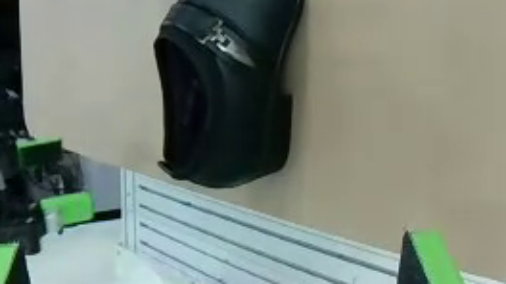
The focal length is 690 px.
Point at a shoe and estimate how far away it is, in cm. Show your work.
Position in the image: (223, 45)
Edges: (168, 12), (296, 25)
Size in pixels = √((296 - 168)² + (25 - 12)²) = 129 px
Physical size ≈ 10.1 cm
Distance = focal length · physical size / size in pixels = 690 · 10.1 / 129 = 54.0 cm
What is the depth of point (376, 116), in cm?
49.2
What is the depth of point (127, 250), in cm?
111.5
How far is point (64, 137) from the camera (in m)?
0.968
